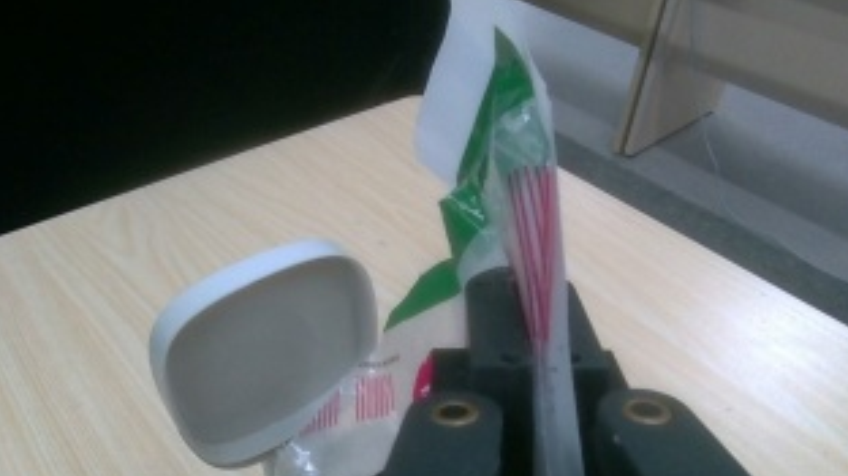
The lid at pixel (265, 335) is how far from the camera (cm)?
18.9 centimeters

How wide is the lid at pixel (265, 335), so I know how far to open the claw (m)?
0.074 meters

